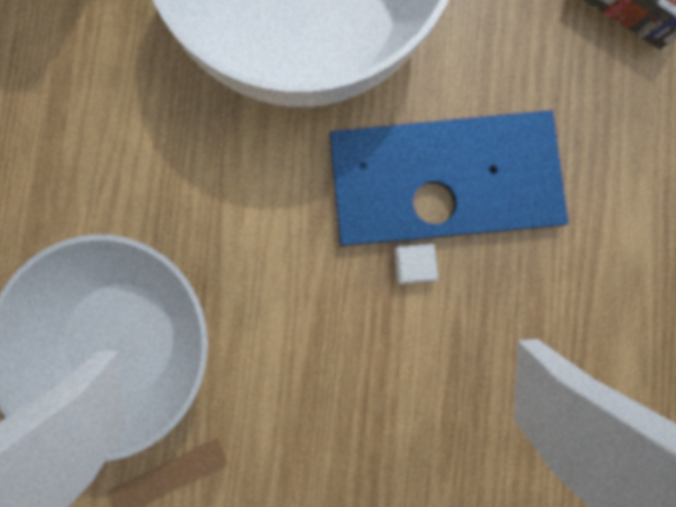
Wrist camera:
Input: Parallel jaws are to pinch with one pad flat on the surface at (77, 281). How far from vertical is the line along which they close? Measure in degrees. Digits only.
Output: 51
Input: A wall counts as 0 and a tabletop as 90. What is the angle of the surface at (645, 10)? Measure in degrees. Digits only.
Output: 0
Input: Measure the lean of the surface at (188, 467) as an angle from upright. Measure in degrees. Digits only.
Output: 90
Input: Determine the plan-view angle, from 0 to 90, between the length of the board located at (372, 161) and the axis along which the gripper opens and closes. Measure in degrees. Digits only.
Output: 4
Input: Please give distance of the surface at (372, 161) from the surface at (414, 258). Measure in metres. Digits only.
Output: 0.06
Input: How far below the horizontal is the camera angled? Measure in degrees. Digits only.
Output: 86
